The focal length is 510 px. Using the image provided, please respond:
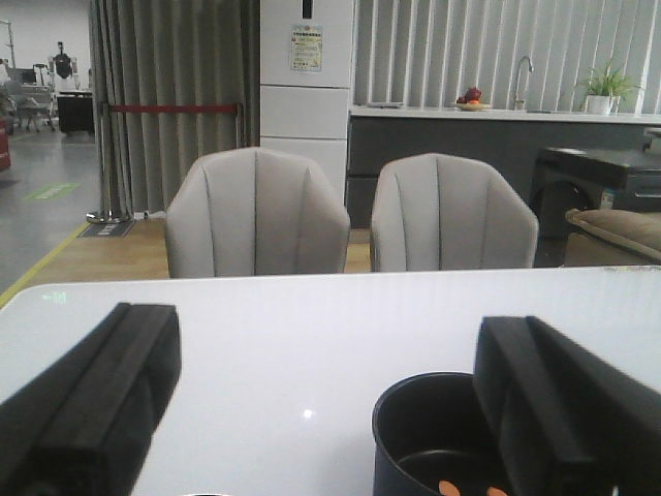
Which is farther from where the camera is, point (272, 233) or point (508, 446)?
point (272, 233)

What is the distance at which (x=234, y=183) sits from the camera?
1.423 metres

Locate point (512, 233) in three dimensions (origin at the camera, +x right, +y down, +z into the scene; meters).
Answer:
(0.516, 0.023, 1.447)

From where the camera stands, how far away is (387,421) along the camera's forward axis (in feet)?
1.496

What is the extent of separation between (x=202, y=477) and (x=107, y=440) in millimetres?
461

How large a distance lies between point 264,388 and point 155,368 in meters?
0.555

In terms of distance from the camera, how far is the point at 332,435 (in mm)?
530

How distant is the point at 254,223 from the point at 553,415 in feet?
4.596

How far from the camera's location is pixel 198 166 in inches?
54.99

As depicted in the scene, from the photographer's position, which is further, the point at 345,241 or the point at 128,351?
the point at 345,241

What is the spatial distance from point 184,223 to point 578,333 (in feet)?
3.070

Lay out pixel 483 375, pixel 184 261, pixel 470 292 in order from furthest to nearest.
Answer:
pixel 184 261 → pixel 470 292 → pixel 483 375

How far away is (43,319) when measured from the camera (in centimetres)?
75.2

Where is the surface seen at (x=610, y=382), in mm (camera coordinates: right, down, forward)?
(42, 24, 76)

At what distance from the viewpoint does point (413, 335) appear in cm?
76.2

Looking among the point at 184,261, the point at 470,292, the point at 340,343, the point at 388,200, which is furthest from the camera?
the point at 388,200

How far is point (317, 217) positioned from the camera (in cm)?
139.9

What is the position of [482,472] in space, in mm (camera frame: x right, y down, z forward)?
(143, 234, 482)

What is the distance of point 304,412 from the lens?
56.7cm

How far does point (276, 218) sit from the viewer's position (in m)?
1.443

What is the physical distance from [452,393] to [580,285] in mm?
619

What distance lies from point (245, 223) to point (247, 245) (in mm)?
63

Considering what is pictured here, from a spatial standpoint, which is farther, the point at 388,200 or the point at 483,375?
the point at 388,200
